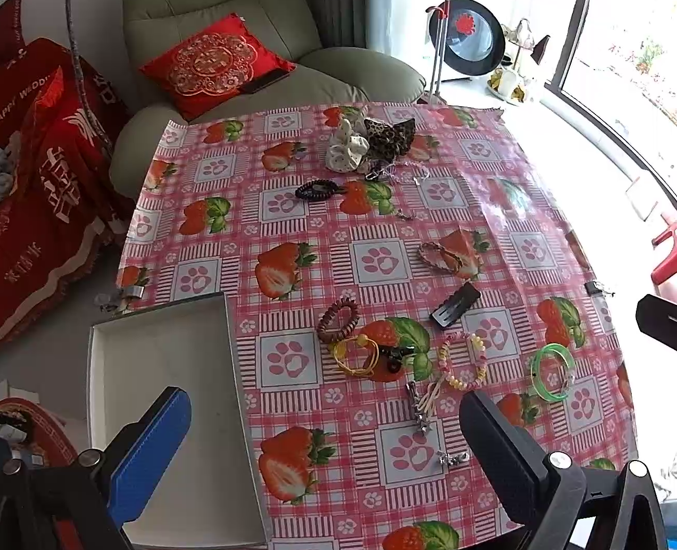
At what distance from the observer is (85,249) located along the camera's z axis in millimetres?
880

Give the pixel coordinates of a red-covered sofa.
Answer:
(8, 192)

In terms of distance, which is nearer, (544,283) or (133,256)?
(544,283)

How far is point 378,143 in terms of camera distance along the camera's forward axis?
1.724 ft

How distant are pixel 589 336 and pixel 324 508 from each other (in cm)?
43.1

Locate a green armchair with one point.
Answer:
(278,13)

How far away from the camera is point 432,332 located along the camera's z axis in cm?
37.6

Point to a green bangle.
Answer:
(551, 372)

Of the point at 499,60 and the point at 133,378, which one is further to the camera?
the point at 499,60

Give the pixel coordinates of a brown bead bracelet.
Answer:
(338,321)

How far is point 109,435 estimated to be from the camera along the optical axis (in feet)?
0.962

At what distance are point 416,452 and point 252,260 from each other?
322mm

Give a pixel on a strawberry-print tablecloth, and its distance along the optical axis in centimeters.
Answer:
[424,525], 25.8 centimeters

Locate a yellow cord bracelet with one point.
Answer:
(357, 356)

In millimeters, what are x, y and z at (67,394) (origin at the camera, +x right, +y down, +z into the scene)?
(-1002, 422, 808)

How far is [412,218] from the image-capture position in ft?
1.542

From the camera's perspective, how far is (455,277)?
41.7cm

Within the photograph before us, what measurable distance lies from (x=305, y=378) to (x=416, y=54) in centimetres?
149.0

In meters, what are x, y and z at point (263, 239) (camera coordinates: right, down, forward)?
(-0.108, -0.052, 0.451)

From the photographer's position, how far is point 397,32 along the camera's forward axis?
1033 mm

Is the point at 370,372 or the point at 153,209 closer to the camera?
the point at 370,372

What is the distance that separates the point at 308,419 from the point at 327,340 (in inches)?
3.70

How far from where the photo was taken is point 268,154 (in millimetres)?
557
